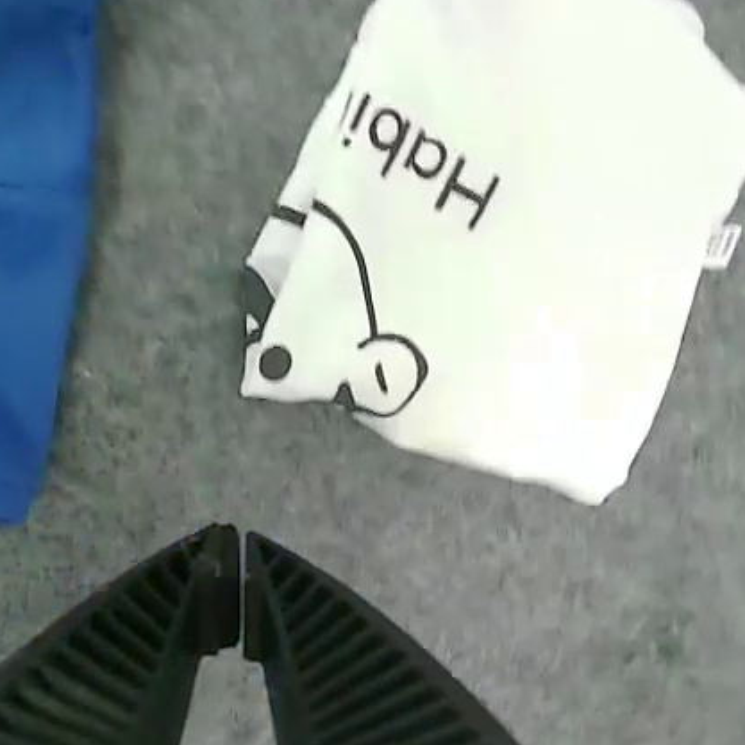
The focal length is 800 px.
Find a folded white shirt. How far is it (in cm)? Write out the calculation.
Position in the image: (513, 226)
Edge pixels: (303, 144), (699, 274)
Span in pixels = √((699 - 303)² + (274 - 144)²) = 417 px
Real span ≈ 14.0 cm
Depth = focal length × real span / span in pixels = 800 × 14.0 / 417 = 26.9 cm
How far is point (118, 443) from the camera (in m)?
0.265
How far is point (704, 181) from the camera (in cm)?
27.2
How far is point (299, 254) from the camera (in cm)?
24.9
